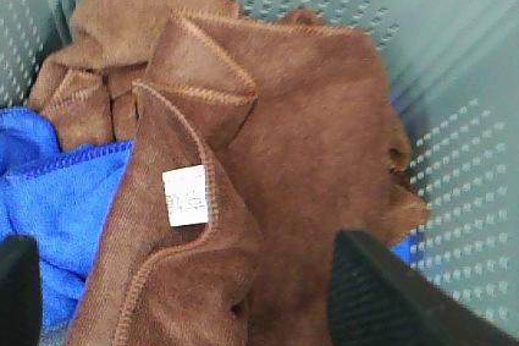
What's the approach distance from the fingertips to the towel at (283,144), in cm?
20.5 cm
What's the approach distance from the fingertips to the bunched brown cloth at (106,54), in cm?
23.5 cm
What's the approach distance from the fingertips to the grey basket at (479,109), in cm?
17.4 cm
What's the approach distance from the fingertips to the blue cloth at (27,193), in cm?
17.0 cm
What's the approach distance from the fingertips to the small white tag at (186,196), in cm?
14.3 cm
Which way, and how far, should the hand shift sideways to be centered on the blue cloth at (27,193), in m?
0.076 m to the left
